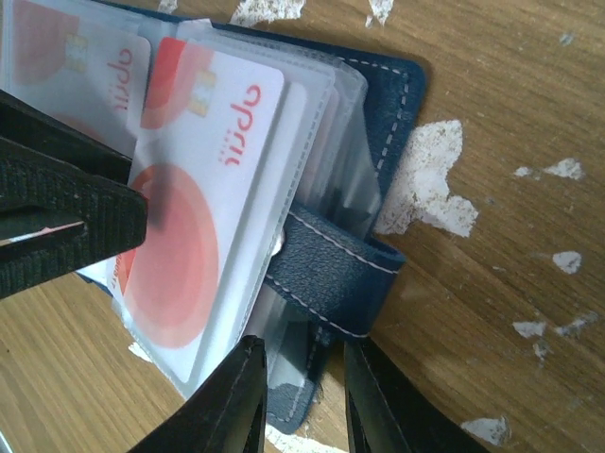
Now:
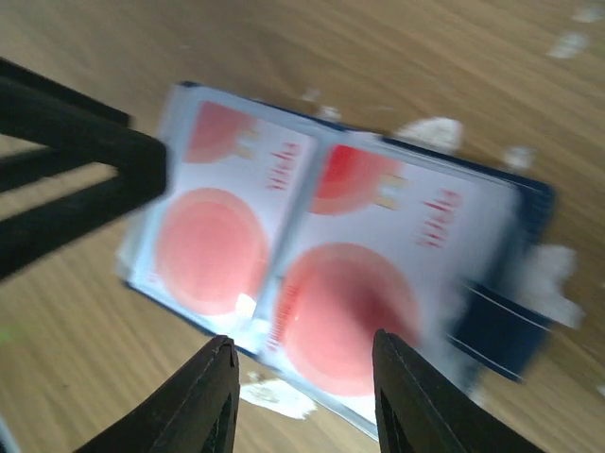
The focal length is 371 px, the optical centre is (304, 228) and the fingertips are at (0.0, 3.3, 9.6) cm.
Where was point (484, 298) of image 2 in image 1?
[301, 224]
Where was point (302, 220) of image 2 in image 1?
[137, 139]
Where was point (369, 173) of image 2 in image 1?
[187, 71]
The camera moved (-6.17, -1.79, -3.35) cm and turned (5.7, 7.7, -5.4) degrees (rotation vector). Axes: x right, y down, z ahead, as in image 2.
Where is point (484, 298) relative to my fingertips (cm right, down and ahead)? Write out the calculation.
Same point in image 1: (301, 224)
Lens distortion: small
With the camera's turn undone = (301, 224) rotated by (-5.7, -7.7, 5.4) degrees = (249, 258)
Disparity in x = 249 - 484 = -235 px
Pixels from centre = 249 - 304 = -55 px
Depth = (focal length * move right - pixels from centre * move ahead) / disparity = (371 * (-6.17) - (-55) * (-3.35)) / (-235) = (-2289.07 - 184.25) / (-235) = -2473.32 / (-235) = 10.5 cm
Right of the camera = (x - centre x) * depth / focal length = (484 - 304) * 10.5 / 371 = 5.1 cm
Down from the camera = (y - centre y) * depth / focal length = (298 - 228) * 10.5 / 371 = 2.0 cm
From the fingertips = (right, down, depth) - fingertips = (5.1, 2.0, 10.5) - (0.0, 3.3, 9.6) = (5.1, -1.3, 0.9) cm
If I closed now, would that point be between the fingertips? no
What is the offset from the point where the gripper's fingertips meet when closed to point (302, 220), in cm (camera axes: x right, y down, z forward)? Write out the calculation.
Same point in image 1: (137, 139)
Lens distortion: small
With the camera's turn undone = (137, 139) rotated by (-5.7, -7.7, 5.4) degrees = (85, 154)
Disparity in x = 85 - 302 = -217 px
Pixels from centre = 85 - 304 = -219 px
Depth = (focal length * move right - pixels from centre * move ahead) / disparity = (371 * (-6.17) - (-219) * (-3.35)) / (-217) = (-2289.07 - 733.65) / (-217) = -3022.72 / (-217) = 13.9 cm
Right of the camera = (x - centre x) * depth / focal length = (302 - 304) * 13.9 / 371 = -0.1 cm
Down from the camera = (y - centre y) * depth / focal length = (220 - 228) * 13.9 / 371 = -0.3 cm
From the fingertips = (right, down, depth) - fingertips = (-0.1, -0.3, 13.9) - (0.0, 3.3, 9.6) = (-0.1, -3.6, 4.3) cm
If I closed now, would that point be between the fingertips? no
